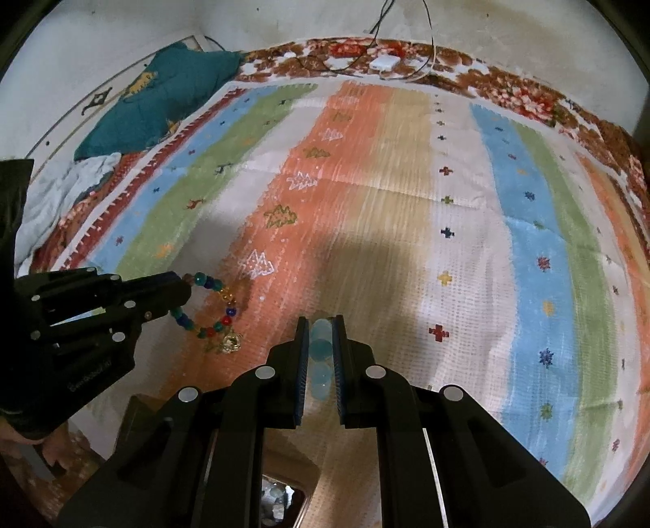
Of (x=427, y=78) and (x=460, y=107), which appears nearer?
(x=460, y=107)

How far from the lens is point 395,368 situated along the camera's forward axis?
0.618ft

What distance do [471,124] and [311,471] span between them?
60.0 centimetres

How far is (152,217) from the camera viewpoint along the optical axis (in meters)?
0.322

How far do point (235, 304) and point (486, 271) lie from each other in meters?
0.262

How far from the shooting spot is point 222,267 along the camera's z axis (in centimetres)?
25.9

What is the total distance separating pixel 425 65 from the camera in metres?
0.543

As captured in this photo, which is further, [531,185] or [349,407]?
[531,185]

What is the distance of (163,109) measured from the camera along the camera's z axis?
1.533ft

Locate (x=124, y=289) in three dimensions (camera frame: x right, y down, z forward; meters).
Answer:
(-0.119, 0.014, 0.114)

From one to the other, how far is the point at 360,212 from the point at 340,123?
9.09 inches

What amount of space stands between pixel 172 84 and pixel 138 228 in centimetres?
57.4

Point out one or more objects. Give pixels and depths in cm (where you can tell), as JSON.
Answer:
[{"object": "pale blue bead bracelet", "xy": [321, 349]}, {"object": "teal cushion", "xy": [162, 101], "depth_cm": 47.2}]

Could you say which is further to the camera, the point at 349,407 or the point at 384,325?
the point at 384,325

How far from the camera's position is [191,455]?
46 mm

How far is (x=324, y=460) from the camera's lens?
154mm

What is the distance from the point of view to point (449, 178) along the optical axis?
11.87 inches

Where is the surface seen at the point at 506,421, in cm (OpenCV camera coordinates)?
(15.9, 13.6, 14.2)
